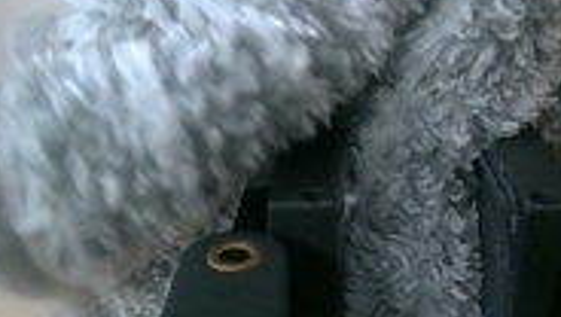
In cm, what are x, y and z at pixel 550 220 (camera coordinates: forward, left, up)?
(7.3, -3.0, -0.7)

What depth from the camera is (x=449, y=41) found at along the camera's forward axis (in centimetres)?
8.4

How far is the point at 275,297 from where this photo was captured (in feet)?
0.219

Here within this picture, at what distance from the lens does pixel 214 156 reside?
0.086m

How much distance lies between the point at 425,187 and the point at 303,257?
19 mm

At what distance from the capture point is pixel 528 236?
2.89 inches

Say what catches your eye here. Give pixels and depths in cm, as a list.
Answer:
- grey fluffy cloth (361, 47): 8.4 cm

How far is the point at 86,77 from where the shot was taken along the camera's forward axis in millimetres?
88

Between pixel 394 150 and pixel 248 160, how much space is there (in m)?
0.019

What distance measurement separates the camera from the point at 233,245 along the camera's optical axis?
0.249 feet

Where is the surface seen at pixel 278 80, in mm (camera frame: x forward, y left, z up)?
(83, 0, 10)

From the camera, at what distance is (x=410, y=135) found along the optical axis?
0.283ft

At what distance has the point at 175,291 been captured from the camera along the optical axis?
0.069 m

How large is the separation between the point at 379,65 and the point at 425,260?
26mm
